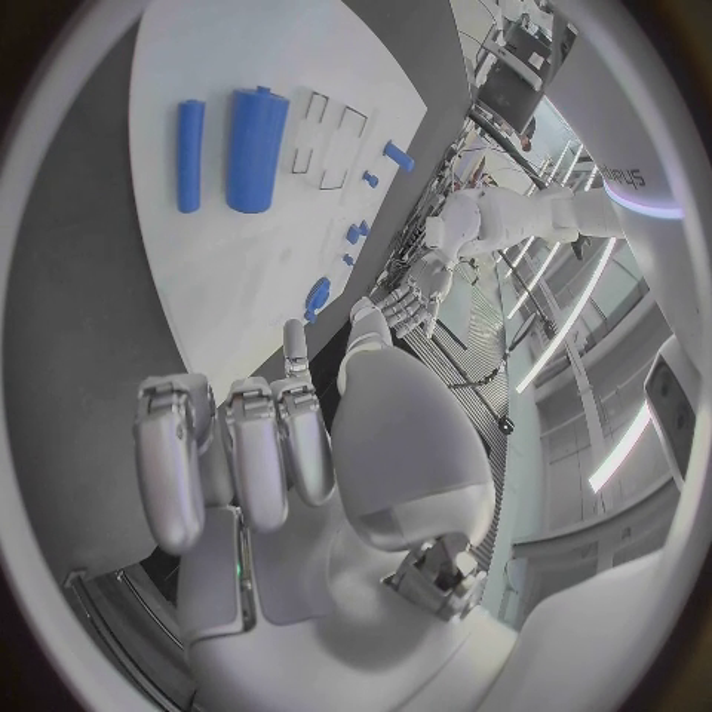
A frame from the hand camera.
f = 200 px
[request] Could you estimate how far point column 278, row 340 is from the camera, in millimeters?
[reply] About 365 mm
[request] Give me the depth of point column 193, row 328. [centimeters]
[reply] About 15.4 cm
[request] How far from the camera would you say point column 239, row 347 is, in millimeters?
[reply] About 254 mm
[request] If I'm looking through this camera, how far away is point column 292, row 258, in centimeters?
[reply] About 23.8 cm
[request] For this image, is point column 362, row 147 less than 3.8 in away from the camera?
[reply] No
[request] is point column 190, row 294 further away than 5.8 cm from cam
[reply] Yes
